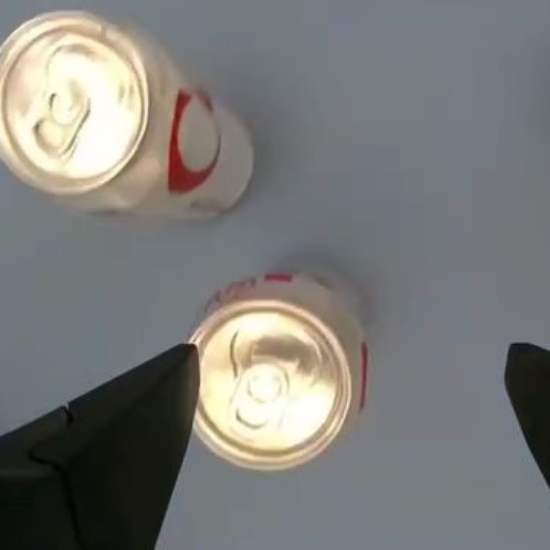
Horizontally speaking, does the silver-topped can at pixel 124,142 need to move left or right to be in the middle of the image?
right
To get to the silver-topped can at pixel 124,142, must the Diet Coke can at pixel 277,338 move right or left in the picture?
left
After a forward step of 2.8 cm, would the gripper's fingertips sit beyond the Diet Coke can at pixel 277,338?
no
